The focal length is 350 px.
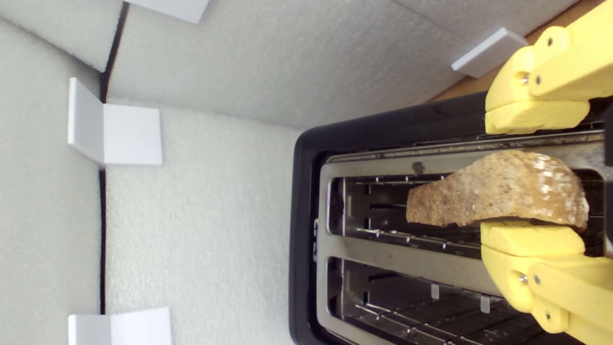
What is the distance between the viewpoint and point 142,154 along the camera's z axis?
0.440m

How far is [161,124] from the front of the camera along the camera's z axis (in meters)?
0.466

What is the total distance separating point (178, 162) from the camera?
46.8cm

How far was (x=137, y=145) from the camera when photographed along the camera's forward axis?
0.437m
